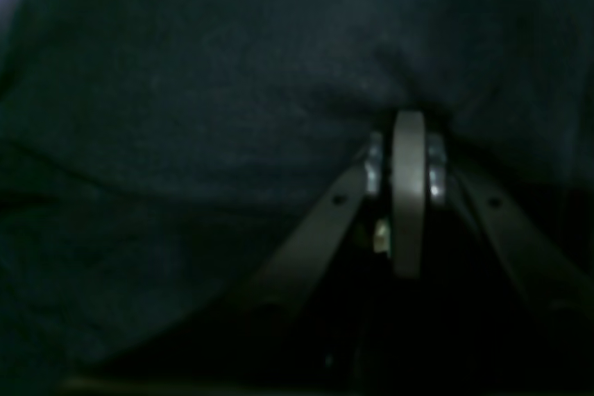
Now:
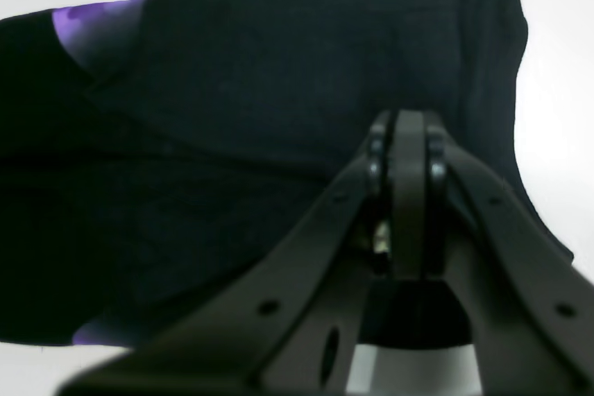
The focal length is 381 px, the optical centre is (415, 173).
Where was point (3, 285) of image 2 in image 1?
out of view
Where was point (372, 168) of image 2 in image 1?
on the gripper
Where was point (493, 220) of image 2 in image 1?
on the gripper
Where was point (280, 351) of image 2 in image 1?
on the gripper
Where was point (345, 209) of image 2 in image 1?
on the gripper
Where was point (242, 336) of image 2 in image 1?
on the gripper
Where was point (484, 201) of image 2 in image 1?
on the gripper
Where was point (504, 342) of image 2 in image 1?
on the gripper
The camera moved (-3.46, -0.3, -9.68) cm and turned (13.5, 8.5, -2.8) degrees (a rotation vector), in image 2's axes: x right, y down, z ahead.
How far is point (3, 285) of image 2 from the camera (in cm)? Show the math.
In image 1: out of view, so can't triangulate
Depth by eye ≈ 17.5 cm
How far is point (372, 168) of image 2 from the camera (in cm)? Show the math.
In image 1: it moves with the camera, so can't triangulate
Depth by eye ≈ 9.6 cm
